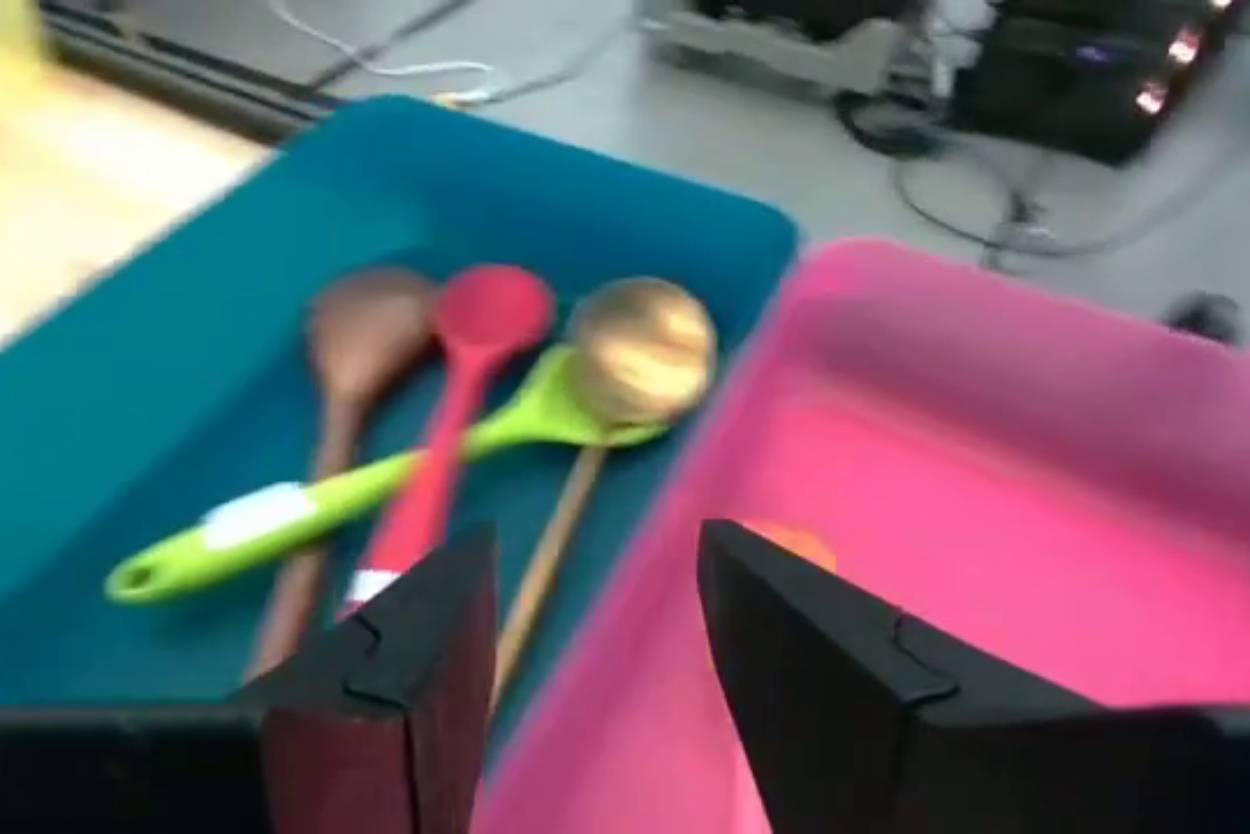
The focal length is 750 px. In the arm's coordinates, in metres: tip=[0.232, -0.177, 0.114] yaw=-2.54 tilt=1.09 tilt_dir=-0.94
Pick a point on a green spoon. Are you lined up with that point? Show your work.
Green spoon: at (267, 522)
Where the gripper would land, going straight down: (589, 787)
Error right in the image ≈ -0.093 m
Error up in the image ≈ 0.069 m
Image right, in the arm's axes = (cos(yaw), sin(yaw)) = (cos(-2.54), sin(-2.54)) = (-0.824, -0.566)
Image up, in the arm's axes = (-sin(yaw), cos(yaw)) = (0.566, -0.824)
Move = error right · image right + error up · image up = -0.093 · (-0.824, -0.566) + 0.069 · (0.566, -0.824) = (0.116, -0.004) m
Target = tip + move = (0.232, -0.177) + (0.116, -0.004) = (0.348, -0.181) m
Length of the move = √(0.116² + (-0.004)²) = 0.116 m
Lined up (within 0.02 m)? 0.116 ≥ 0.02, so no
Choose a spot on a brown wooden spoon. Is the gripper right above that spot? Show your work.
Brown wooden spoon: at (369, 334)
Where the gripper would land, going straight down: (589, 787)
Error right in the image ≈ -0.075 m
Error up in the image ≈ 0.154 m
Image right, in the arm's axes = (cos(yaw), sin(yaw)) = (cos(-2.54), sin(-2.54)) = (-0.824, -0.566)
Image up, in the arm's axes = (-sin(yaw), cos(yaw)) = (0.566, -0.824)
Move = error right · image right + error up · image up = -0.075 · (-0.824, -0.566) + 0.154 · (0.566, -0.824) = (0.149, -0.084) m
Target = tip + move = (0.232, -0.177) + (0.149, -0.084) = (0.381, -0.261) m
Length of the move = √(0.149² + (-0.084)²) = 0.171 m
Lined up (within 0.02 m)? 0.171 ≥ 0.02, so no
